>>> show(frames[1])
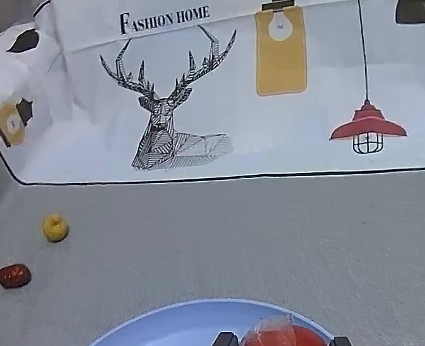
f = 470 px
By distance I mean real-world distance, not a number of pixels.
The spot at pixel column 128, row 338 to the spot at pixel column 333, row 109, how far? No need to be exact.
34 centimetres.
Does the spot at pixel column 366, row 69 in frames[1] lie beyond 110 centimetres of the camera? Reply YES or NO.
NO.
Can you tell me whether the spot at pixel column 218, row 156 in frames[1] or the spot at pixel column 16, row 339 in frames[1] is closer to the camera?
The spot at pixel column 16, row 339 in frames[1].
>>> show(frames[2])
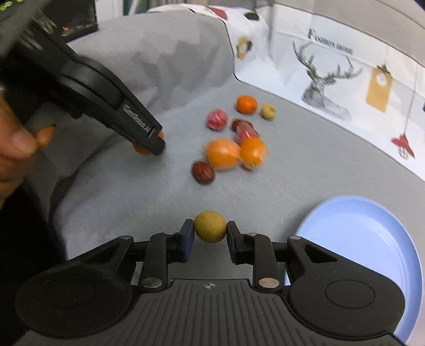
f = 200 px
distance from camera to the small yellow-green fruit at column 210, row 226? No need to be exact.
13 centimetres.
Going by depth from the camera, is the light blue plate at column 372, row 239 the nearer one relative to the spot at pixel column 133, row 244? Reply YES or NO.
NO.
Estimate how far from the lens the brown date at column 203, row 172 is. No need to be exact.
22 centimetres.
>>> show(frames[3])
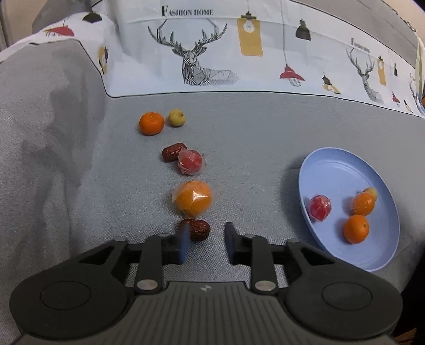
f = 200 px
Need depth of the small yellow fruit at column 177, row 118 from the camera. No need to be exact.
29 centimetres.
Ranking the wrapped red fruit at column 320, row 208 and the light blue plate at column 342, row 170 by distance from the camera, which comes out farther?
The light blue plate.
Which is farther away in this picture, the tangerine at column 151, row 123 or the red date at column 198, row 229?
The tangerine.
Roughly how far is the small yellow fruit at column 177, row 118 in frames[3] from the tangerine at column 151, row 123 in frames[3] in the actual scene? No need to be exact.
4 centimetres.
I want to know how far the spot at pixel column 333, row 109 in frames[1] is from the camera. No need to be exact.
51 centimetres.
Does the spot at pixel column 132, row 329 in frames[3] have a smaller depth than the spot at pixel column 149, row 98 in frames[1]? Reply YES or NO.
YES.
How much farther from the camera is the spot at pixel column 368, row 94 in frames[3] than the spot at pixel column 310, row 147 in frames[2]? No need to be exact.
23 centimetres.
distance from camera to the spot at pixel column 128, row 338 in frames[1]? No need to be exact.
30 centimetres.
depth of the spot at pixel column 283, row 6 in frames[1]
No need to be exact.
55 centimetres.
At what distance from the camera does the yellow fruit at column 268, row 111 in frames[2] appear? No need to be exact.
31 centimetres.
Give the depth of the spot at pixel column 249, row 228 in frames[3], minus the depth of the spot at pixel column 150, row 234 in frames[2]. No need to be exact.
3 centimetres.
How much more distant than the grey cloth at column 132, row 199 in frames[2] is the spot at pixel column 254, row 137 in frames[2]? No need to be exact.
5 centimetres.
